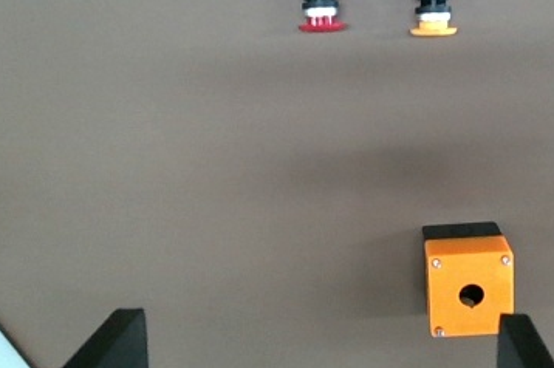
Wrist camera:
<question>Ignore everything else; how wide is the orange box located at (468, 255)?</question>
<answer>Approximately 7.2 cm.</answer>
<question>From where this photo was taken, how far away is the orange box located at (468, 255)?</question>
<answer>Approximately 50.4 cm.</answer>
